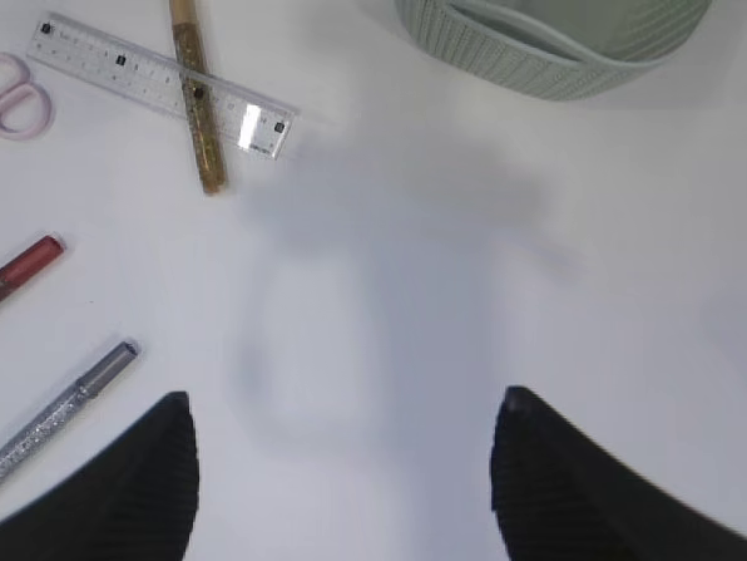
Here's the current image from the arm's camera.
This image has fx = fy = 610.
- How far forward along the gripper's axis does the ruler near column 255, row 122 sit relative to the gripper's fingertips?
Options: 26 centimeters | 56 centimeters
- 26 centimeters
- Which way is the ruler from the gripper, left or right?
Options: right | left
- left
